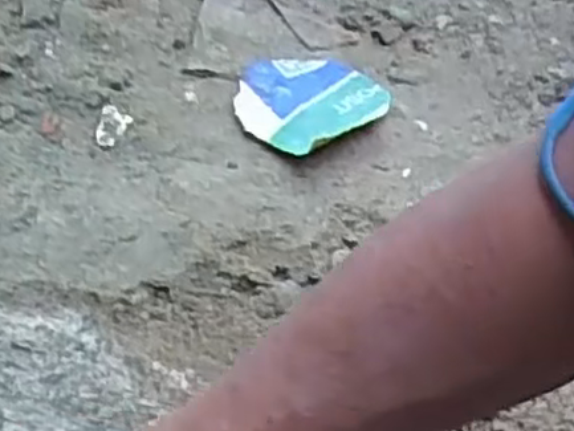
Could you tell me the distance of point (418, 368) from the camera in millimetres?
307

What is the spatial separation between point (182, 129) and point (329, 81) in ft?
0.430

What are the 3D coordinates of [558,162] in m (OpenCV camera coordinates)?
(0.083, -0.016, 0.281)

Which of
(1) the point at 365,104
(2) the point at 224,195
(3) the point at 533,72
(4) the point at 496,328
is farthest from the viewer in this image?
(3) the point at 533,72

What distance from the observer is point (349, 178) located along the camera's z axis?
2.312ft

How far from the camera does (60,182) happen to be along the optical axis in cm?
70.8

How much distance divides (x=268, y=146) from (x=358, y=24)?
20.4 centimetres

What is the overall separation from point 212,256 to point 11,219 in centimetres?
14.8

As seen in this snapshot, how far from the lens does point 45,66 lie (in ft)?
2.600

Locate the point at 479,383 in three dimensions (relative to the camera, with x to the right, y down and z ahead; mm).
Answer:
(65, 57, 313)

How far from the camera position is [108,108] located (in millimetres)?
765

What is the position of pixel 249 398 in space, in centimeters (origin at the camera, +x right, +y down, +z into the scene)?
(-1.3, 6.4, 32.7)

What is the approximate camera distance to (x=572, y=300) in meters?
0.298

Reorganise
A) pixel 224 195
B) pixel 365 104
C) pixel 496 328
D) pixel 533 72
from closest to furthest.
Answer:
pixel 496 328 < pixel 224 195 < pixel 365 104 < pixel 533 72

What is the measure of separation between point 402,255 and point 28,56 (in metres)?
0.563

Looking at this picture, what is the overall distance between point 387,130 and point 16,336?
0.321 meters

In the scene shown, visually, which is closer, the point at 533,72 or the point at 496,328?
the point at 496,328

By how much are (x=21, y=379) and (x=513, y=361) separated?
40.8cm

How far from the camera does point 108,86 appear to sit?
782 millimetres

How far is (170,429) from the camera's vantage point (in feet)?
1.133

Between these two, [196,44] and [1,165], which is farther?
[196,44]

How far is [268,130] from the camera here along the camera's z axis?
0.749 metres

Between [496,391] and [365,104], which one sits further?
[365,104]
